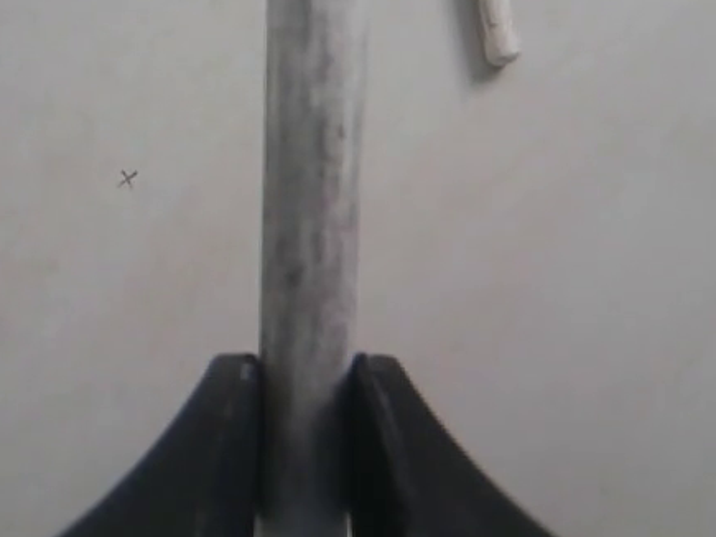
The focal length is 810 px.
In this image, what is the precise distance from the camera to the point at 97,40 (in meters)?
0.330

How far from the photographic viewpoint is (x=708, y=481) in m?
0.382

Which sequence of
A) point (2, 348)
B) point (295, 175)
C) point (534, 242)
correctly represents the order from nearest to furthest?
point (295, 175), point (2, 348), point (534, 242)

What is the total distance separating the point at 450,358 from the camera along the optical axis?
0.361 meters

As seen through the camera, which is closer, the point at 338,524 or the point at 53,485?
the point at 338,524

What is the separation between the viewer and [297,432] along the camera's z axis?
11.3 cm

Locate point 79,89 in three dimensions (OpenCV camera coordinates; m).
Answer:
(-0.117, -0.075, 0.331)

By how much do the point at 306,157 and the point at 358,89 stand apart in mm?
11

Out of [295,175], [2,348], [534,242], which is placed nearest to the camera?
[295,175]

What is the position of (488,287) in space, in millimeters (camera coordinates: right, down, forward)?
(57, 8, 362)

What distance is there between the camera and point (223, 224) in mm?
343

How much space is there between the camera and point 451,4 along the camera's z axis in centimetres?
35.1

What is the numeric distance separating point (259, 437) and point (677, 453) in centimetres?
31.2

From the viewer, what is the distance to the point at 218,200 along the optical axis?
342 millimetres

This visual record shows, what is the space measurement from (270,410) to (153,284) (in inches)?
9.41

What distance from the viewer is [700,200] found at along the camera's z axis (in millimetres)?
372

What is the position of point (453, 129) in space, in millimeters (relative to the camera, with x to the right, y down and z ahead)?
(42, -61, 354)

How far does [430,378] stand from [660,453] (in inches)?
4.25

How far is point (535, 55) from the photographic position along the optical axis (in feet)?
1.173

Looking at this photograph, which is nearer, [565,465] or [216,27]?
[216,27]

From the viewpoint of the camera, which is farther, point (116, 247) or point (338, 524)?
point (116, 247)

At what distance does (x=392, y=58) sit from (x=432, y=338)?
0.404ft

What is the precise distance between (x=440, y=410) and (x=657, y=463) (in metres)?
0.100
